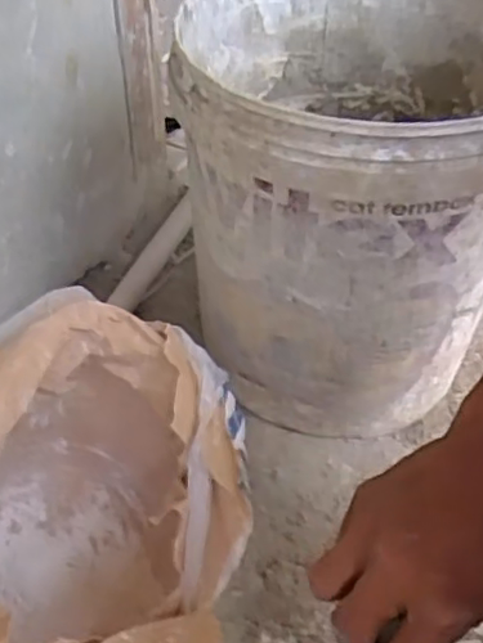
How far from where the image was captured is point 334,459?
75.5 cm

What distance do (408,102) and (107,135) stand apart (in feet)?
1.09

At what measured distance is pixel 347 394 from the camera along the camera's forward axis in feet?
2.33

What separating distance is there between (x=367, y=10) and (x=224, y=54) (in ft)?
0.50

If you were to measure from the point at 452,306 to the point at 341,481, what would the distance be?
0.20 m

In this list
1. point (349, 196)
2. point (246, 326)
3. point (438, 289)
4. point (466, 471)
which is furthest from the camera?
point (246, 326)

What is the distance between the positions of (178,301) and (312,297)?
28.1 cm

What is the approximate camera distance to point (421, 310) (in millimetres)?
633

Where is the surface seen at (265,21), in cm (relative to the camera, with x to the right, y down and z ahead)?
(2.3, -29.4, 72.4)

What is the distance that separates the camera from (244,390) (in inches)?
30.15

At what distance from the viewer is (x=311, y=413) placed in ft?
2.42

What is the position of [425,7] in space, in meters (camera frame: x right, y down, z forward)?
(0.174, -0.302, 0.730)

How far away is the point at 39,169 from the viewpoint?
75.8 centimetres

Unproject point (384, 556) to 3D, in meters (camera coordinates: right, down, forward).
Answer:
(0.069, 0.116, 0.394)

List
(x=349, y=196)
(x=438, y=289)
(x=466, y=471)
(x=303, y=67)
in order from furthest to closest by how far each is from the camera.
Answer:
(x=303, y=67)
(x=438, y=289)
(x=349, y=196)
(x=466, y=471)

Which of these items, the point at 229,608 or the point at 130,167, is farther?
the point at 130,167

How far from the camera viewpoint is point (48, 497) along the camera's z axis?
2.279ft

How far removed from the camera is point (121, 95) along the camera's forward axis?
837 millimetres

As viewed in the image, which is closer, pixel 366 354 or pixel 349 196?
pixel 349 196

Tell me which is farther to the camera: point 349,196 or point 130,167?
point 130,167

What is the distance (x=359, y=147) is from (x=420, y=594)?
269 millimetres

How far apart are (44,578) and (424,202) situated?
0.44m

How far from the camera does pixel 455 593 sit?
380 mm
